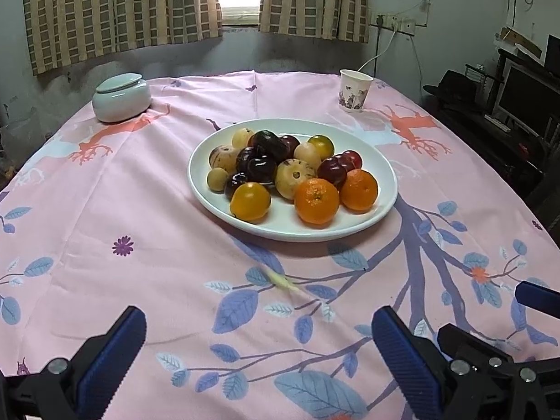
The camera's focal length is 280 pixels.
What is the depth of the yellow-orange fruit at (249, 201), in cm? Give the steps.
Actual size ≈ 4.1 cm
Endpoints: (231, 195), (269, 208)
Size in pixels = sqrt((269 - 231)^2 + (208 - 195)^2) = 40 px
Distance from the camera = focal length * actual size / size in pixels = 280 * 4.1 / 40 = 28.7 cm
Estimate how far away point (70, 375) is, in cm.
6.3
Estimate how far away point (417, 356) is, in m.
0.074
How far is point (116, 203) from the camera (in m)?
0.323
